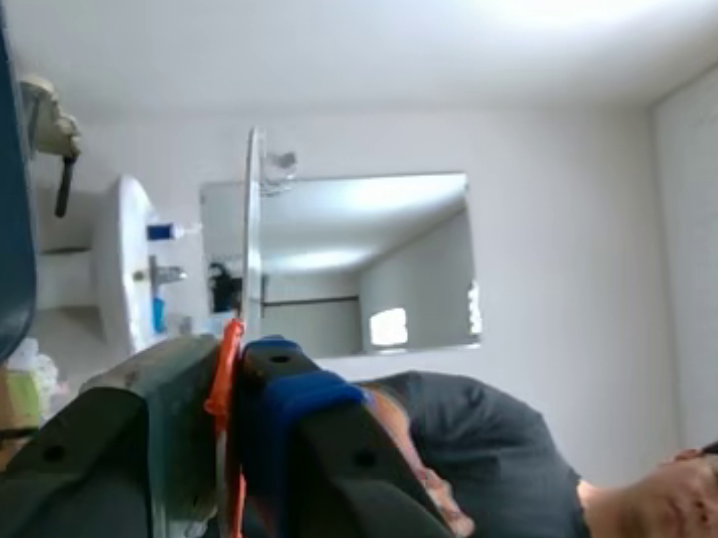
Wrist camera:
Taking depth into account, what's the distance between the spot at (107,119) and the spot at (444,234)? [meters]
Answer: 1.282 meters
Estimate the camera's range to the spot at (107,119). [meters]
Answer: 2.769 meters
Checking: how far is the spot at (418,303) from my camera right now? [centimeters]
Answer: 314.8 centimeters
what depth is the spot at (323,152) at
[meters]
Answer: 2.851 meters
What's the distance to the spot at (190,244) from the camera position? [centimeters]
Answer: 271.3 centimeters
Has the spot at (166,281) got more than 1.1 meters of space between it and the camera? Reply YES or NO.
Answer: YES
